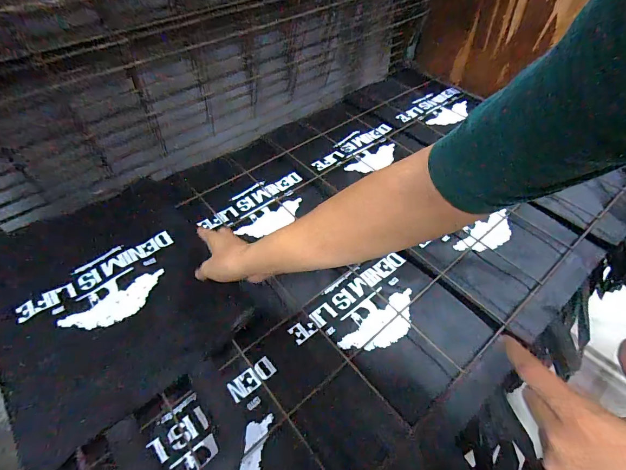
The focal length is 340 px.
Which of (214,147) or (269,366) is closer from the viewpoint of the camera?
(269,366)

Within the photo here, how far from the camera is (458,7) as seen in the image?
1003 mm

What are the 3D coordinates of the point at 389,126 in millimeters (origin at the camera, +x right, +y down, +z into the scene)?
(187, -261, 812)

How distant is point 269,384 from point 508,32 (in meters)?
1.19

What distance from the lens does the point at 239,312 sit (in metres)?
0.50

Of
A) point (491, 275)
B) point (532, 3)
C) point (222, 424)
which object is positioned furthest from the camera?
point (532, 3)

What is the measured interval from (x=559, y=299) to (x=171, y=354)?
57.3cm

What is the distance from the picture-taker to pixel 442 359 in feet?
1.45

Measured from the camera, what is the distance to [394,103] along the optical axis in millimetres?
863

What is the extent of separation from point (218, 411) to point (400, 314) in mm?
270

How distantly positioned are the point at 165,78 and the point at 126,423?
0.53 m

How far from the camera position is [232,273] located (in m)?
0.43

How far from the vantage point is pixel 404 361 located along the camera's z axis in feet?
1.47

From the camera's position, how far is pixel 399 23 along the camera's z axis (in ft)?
2.78

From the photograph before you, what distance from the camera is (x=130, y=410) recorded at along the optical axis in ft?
1.41

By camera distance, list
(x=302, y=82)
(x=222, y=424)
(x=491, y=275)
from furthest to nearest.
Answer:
(x=302, y=82) > (x=491, y=275) > (x=222, y=424)

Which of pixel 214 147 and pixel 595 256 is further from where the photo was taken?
pixel 214 147

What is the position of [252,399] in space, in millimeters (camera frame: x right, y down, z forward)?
(-76, 209, 431)

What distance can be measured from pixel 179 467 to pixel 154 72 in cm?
58.2

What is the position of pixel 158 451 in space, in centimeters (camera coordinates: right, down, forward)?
(-17.6, 25.1, 39.9)

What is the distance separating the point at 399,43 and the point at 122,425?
1.02 meters

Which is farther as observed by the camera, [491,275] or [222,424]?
[491,275]

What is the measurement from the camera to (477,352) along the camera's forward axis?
0.44m
